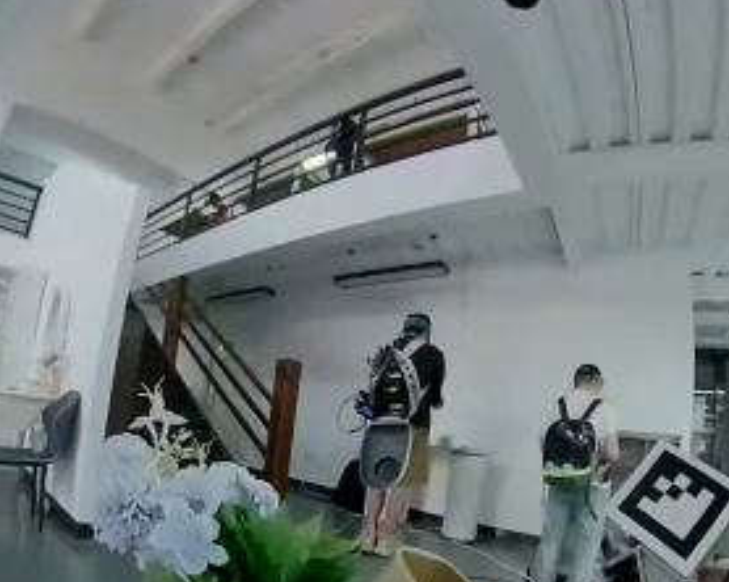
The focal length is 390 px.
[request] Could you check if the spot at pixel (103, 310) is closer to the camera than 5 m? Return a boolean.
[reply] true
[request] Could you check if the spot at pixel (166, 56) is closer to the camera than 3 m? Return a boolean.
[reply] false
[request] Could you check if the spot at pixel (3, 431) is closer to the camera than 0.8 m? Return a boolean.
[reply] false
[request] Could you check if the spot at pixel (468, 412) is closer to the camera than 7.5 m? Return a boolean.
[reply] true
